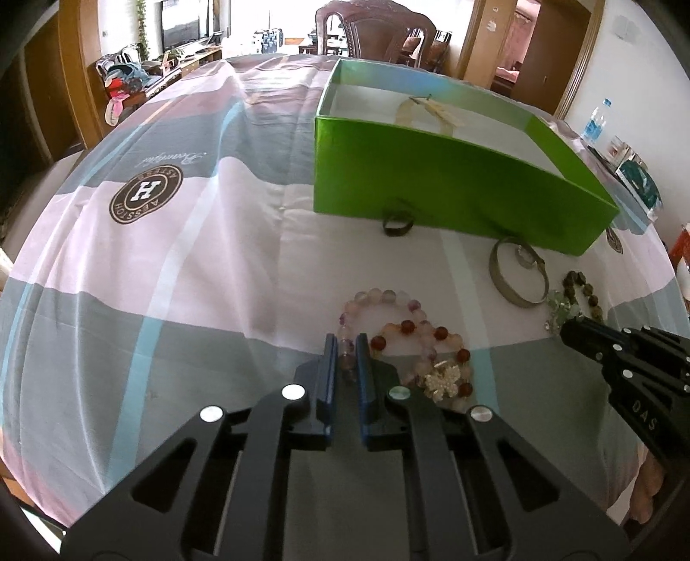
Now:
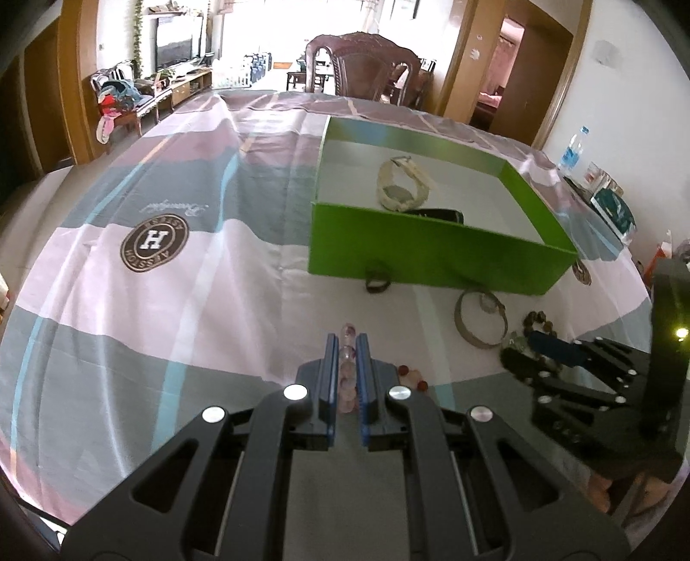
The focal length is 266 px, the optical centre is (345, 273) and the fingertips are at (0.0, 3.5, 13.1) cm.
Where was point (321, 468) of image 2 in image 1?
[321, 465]
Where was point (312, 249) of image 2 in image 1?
[318, 179]
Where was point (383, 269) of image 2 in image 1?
[404, 209]
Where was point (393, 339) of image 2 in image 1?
[418, 290]
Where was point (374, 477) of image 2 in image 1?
[375, 474]
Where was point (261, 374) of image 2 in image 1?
[246, 330]
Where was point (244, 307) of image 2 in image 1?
[233, 249]
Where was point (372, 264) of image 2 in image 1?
[391, 203]
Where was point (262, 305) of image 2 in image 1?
[254, 247]
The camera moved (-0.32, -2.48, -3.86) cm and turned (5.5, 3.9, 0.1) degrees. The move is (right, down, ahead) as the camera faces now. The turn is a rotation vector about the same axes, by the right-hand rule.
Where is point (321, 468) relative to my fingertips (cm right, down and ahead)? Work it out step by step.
Same point in image 1: (321, 465)
Lens distortion: too large to triangulate
Estimated depth ≈ 12.9 cm
Right of the camera ≈ -1.5 cm
Down from the camera ≈ 11.8 cm
Offset = (right, down, depth) − fingertips = (-1.5, 11.8, 12.9) − (0.0, 3.5, 13.1) = (-1.5, 8.3, -0.2) cm
Is that point where the fingertips would close? no
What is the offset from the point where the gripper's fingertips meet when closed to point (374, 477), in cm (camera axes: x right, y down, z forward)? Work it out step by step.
Same point in image 1: (375, 474)
Lens distortion: too large to triangulate
Estimated depth ≈ 12.9 cm
Right of the camera ≈ 1.8 cm
Down from the camera ≈ 12.7 cm
Offset = (right, down, depth) − fingertips = (1.8, 12.7, 12.9) − (0.0, 3.5, 13.1) = (1.8, 9.2, -0.2) cm
Is that point where the fingertips would close? no
